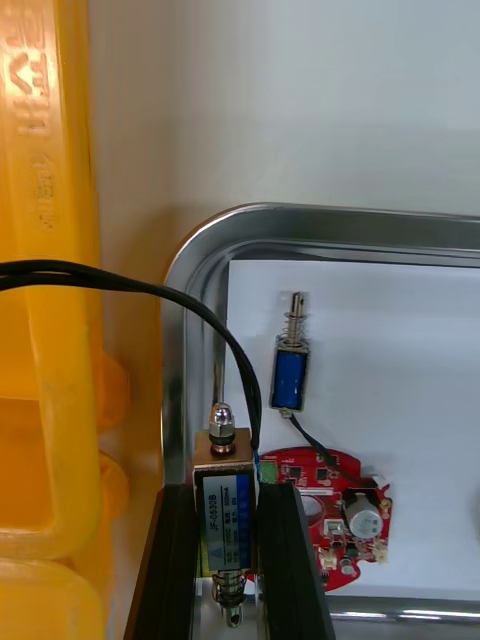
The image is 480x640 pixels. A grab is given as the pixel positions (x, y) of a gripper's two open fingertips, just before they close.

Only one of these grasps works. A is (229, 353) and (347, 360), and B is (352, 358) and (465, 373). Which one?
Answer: A

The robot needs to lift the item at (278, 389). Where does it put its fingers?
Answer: [[248, 343], [331, 350]]

